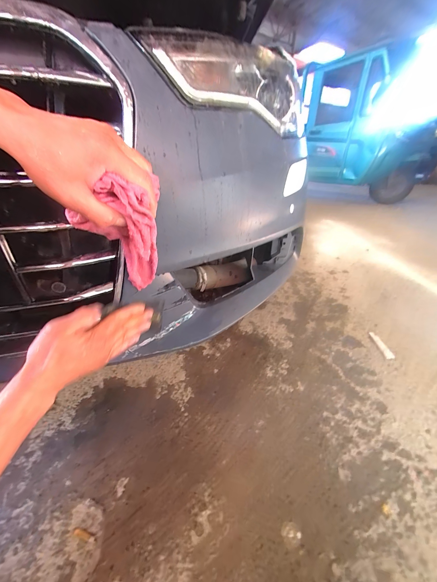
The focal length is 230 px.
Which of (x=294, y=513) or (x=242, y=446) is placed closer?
(x=294, y=513)

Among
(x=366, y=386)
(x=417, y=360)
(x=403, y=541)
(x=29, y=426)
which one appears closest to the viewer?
(x=29, y=426)

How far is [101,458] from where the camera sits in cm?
51.4

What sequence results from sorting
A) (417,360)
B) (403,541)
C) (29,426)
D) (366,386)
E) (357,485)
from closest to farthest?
(29,426) → (403,541) → (357,485) → (366,386) → (417,360)

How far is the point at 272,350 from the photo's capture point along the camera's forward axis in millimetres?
789

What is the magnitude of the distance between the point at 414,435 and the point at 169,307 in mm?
655

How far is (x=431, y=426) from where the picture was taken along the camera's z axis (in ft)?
1.849

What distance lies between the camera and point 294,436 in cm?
54.3

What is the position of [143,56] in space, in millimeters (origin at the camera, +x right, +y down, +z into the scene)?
(-96, -302, 291)

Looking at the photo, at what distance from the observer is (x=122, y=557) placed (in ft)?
1.259

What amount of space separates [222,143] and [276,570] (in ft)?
2.289

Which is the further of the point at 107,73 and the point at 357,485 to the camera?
the point at 357,485

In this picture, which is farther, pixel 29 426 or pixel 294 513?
pixel 294 513

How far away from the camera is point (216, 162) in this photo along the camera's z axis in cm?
35.8

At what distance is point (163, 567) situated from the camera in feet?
1.227

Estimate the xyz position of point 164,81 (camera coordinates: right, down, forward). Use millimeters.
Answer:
(-73, -285, 307)

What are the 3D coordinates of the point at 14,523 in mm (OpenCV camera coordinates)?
(-380, 435, 422)

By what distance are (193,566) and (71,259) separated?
532mm

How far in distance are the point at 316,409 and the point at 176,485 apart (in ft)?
1.258

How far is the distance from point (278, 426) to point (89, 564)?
430mm

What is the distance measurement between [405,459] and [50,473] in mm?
778

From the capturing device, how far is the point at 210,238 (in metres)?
0.388

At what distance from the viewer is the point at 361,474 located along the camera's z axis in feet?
1.556
